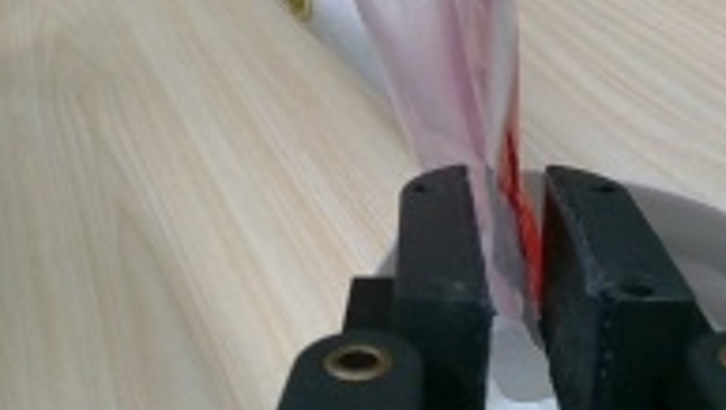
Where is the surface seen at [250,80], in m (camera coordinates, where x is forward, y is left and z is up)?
(0.391, 0.052, 0.059)

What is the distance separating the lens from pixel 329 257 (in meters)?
0.304

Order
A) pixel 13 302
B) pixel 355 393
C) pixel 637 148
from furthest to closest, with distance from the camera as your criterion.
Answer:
pixel 13 302 > pixel 637 148 > pixel 355 393

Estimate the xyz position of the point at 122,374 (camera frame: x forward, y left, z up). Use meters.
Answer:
(0.290, 0.082, -0.058)

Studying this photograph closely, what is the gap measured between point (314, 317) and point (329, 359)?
0.217 meters

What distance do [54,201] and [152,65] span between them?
0.093 m

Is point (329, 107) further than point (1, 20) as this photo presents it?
No

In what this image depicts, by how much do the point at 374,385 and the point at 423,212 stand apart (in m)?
0.031

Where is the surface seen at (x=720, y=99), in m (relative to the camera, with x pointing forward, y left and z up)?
(0.311, -0.142, 0.042)

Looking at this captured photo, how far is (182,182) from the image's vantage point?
1.155ft

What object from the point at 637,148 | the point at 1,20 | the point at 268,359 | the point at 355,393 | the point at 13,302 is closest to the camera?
the point at 355,393

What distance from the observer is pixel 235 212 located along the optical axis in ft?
1.086

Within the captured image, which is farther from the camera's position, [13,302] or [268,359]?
[13,302]

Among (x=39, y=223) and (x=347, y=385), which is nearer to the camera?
(x=347, y=385)

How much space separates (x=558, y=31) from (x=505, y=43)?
0.287m

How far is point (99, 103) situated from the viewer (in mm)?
408

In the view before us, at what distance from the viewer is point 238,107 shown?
0.379 metres

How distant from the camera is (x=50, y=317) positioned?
1.035 ft

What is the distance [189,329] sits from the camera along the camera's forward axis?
296 mm

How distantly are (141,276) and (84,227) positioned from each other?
0.144 ft

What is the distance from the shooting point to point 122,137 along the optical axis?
384 mm

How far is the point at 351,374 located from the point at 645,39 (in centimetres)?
31.5

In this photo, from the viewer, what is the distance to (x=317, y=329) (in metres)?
0.282
